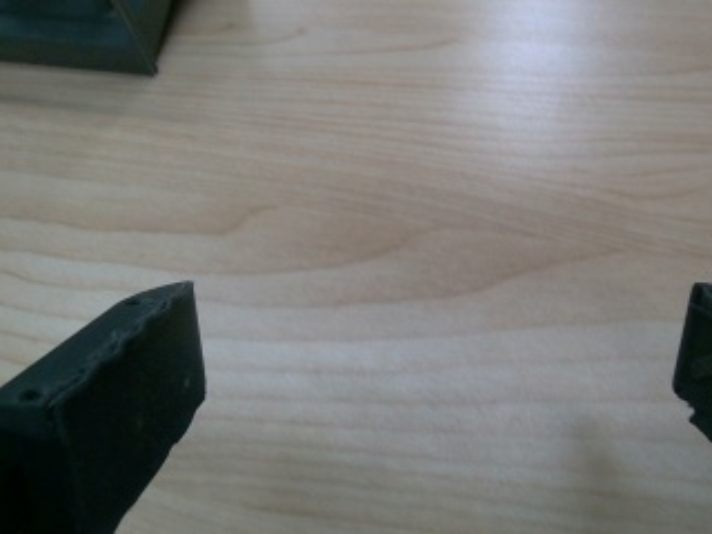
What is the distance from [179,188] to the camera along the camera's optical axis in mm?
171

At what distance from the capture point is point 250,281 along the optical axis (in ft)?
0.484

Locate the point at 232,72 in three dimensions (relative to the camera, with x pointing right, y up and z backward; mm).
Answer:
(-50, 80, -202)

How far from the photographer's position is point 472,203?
15.3 cm

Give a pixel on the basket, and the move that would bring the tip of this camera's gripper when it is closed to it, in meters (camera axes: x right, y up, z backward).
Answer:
[50, 34], offset (-0.142, 0.101, -0.094)

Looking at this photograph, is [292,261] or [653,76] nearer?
[292,261]

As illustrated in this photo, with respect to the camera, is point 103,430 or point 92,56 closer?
point 103,430

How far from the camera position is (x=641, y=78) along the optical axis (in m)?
0.173

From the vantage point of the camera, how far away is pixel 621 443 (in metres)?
0.110

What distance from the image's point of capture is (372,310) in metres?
0.137

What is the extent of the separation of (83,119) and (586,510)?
214 mm

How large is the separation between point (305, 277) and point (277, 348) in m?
0.023

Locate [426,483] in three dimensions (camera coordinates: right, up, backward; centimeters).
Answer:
(1.7, -5.1, -11.2)

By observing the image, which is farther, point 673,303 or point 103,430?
point 673,303

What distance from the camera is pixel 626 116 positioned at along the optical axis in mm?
164

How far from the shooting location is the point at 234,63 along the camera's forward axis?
0.205m

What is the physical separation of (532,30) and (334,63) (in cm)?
8.4

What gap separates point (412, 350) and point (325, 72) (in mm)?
123
